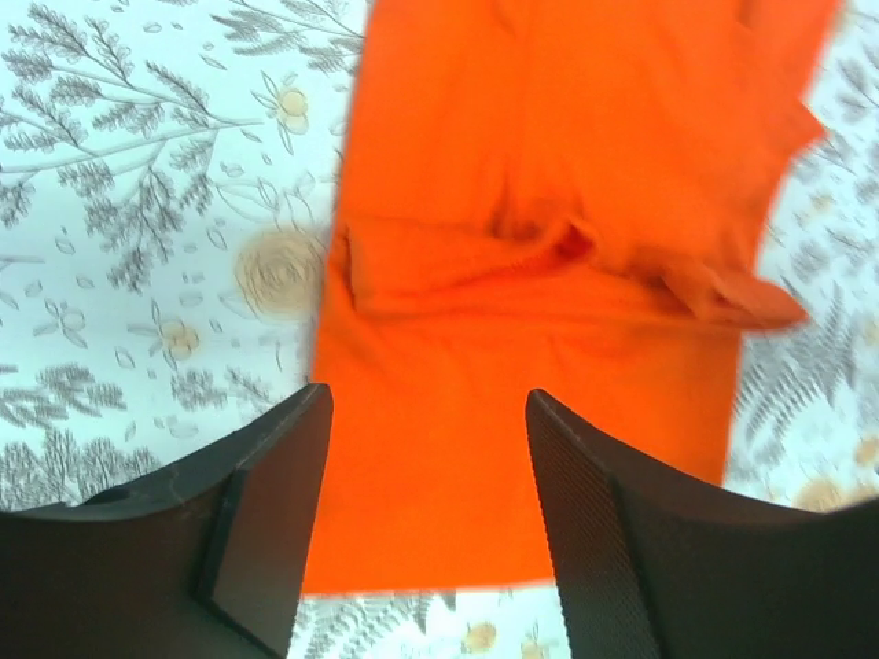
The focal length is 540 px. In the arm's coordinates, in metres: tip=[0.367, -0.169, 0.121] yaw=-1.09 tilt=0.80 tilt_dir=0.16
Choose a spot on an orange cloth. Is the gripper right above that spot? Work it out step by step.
Orange cloth: at (566, 165)
Spot straight below the gripper: (361, 349)
Gap right in the image ≈ 0.095 m
Gap up in the image ≈ 0.082 m
Image right, in the arm's axes = (cos(yaw), sin(yaw)) = (cos(-1.09), sin(-1.09)) = (0.462, -0.887)
Image up, in the arm's axes = (-sin(yaw), cos(yaw)) = (0.887, 0.462)
Move = gap right * image right + gap up * image up = 0.095 * (0.462, -0.887) + 0.082 * (0.887, 0.462) = (0.117, -0.046) m
New position = tip + move = (0.367, -0.169) + (0.117, -0.046) = (0.484, -0.215) m
Distance to move = sqrt(0.117^2 + (-0.046)^2) = 0.126 m
Lined up (within 0.02 m)? 0.126 >= 0.02, so no
